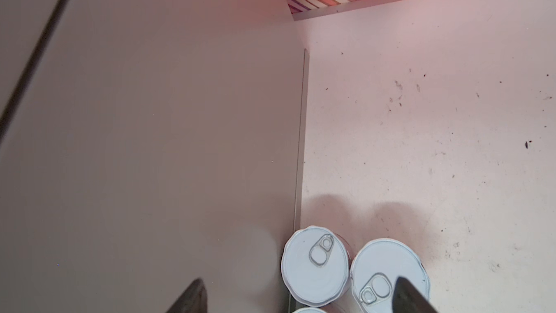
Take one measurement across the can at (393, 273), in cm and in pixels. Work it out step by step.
Physical size ≈ 7.4 cm
Edges: (356, 301), (417, 256)
Apparent size = √((417 − 356)² + (301 − 256)²) = 76 px
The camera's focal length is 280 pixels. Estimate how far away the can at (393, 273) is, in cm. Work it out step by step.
Depth = focal length × physical size ÷ apparent size = 280 × 7.4 ÷ 76 = 27.3 cm
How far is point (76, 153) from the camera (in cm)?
10.9
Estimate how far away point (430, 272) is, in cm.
31.5
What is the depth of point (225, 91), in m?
0.220
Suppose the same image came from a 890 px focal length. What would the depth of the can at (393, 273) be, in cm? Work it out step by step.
Depth = focal length × physical size ÷ apparent size = 890 × 7.4 ÷ 76 = 86.7 cm
